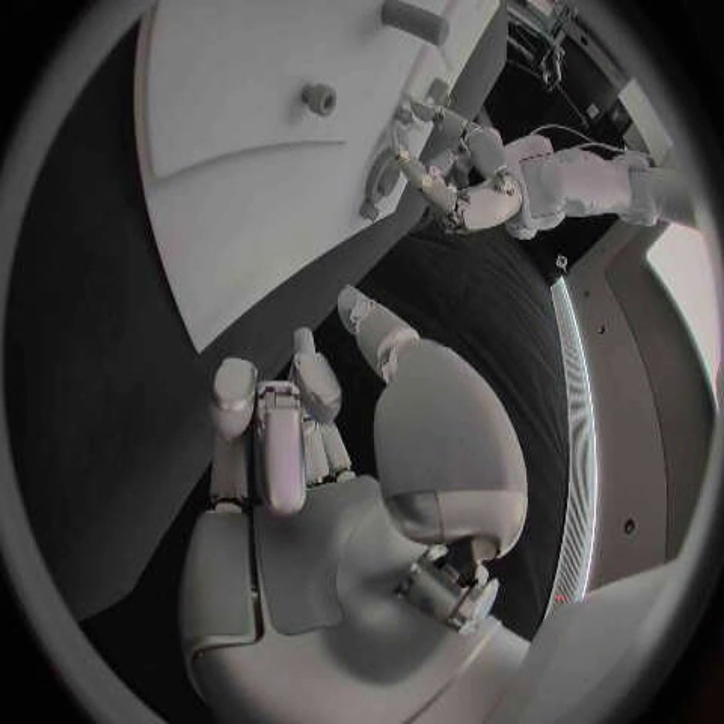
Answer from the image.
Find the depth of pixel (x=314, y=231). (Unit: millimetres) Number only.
158

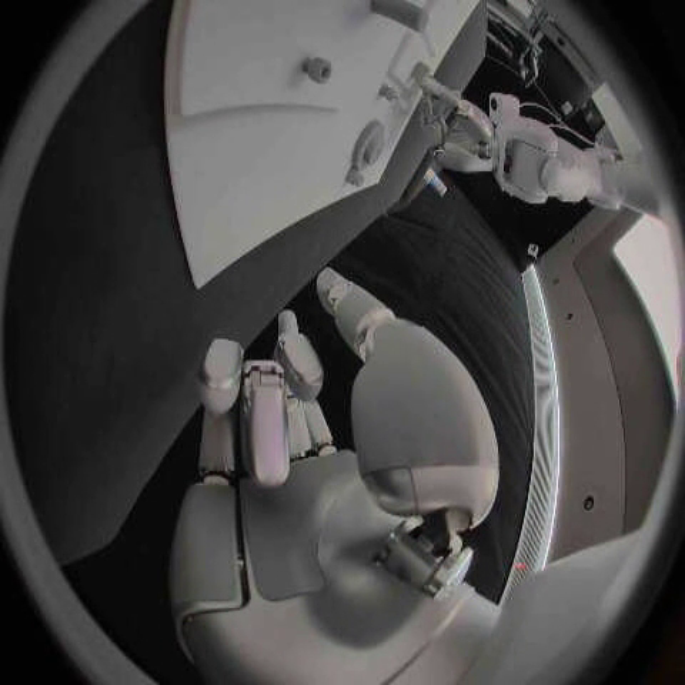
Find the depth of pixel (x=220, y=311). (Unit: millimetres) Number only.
171

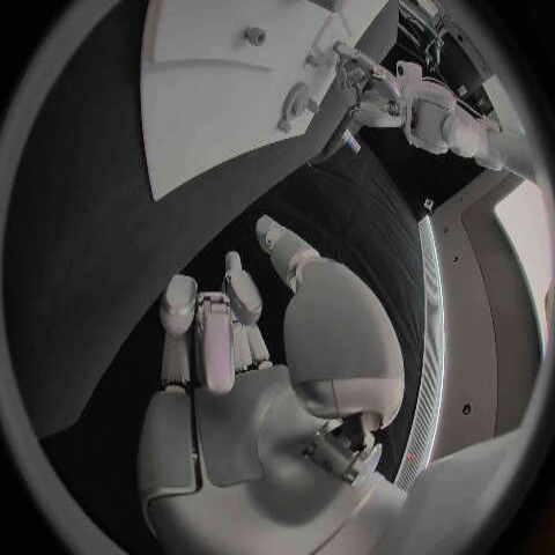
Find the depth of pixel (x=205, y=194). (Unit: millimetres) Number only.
188

